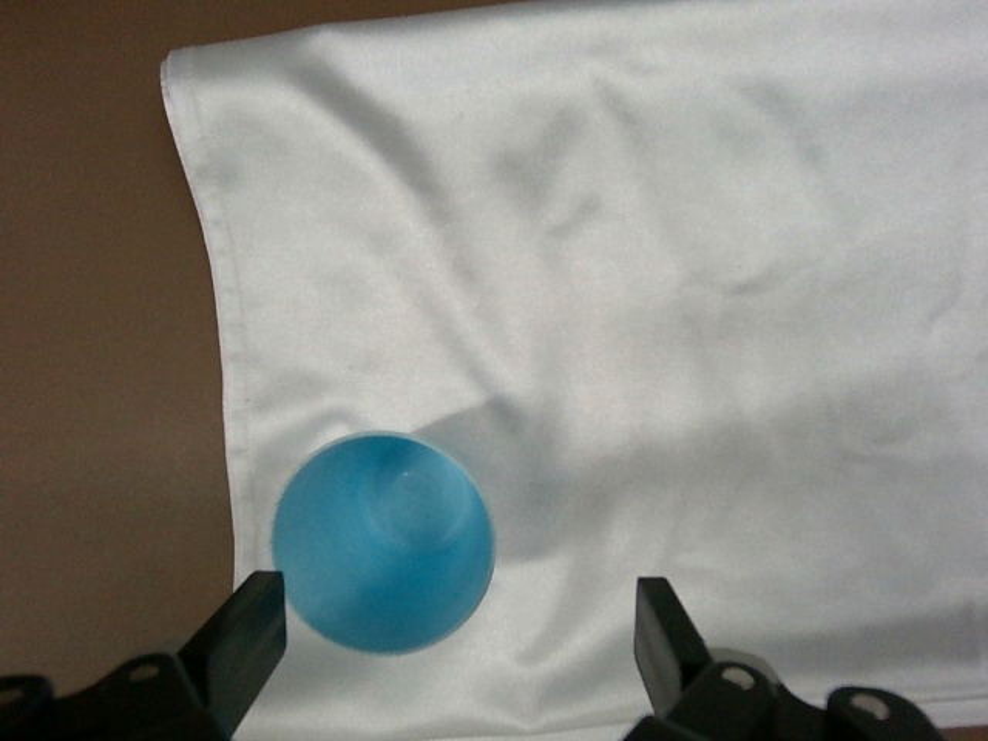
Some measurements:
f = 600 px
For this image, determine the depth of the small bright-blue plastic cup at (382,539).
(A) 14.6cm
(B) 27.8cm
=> B
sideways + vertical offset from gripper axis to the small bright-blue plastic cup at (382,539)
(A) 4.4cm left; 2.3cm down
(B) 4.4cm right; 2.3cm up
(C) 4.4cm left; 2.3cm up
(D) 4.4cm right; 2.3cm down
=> A
